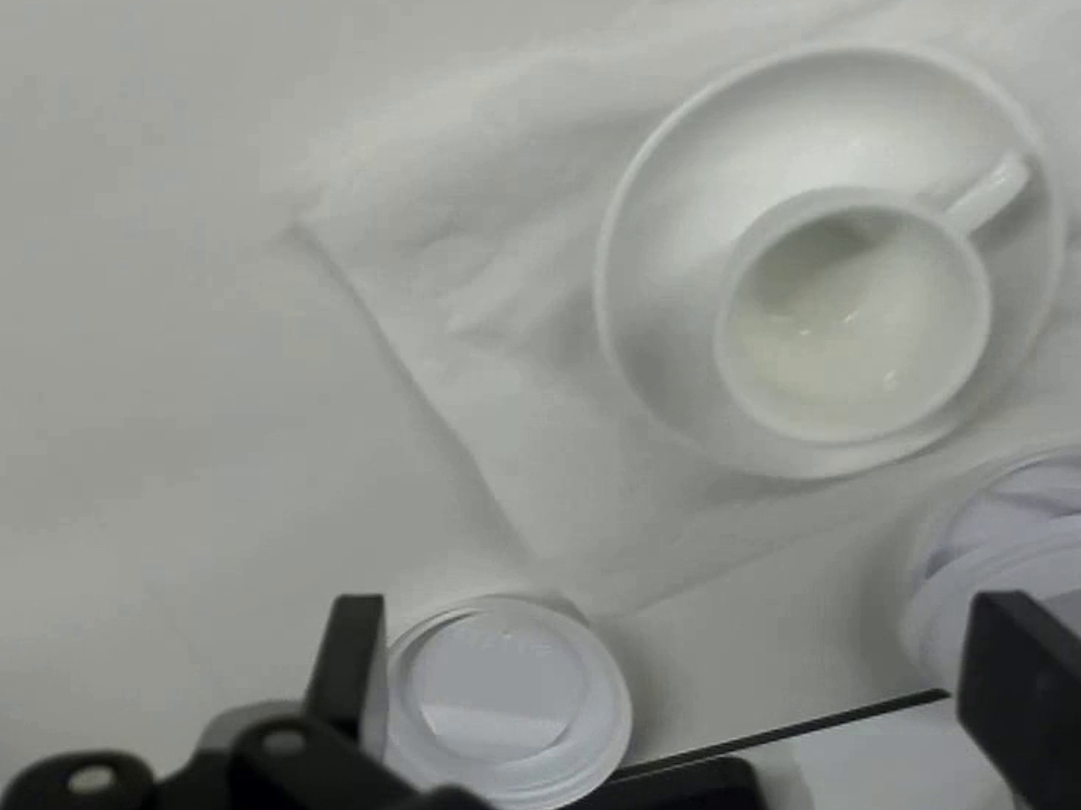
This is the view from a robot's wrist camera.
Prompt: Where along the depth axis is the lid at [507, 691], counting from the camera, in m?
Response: It's roughly 0.382 m from the lens.

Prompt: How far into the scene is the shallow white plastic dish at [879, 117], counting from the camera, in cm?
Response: 27.9 cm.

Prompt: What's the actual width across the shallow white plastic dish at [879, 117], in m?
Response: 0.125 m

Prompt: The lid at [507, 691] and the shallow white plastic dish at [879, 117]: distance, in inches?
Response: My estimate is 8.6 in.

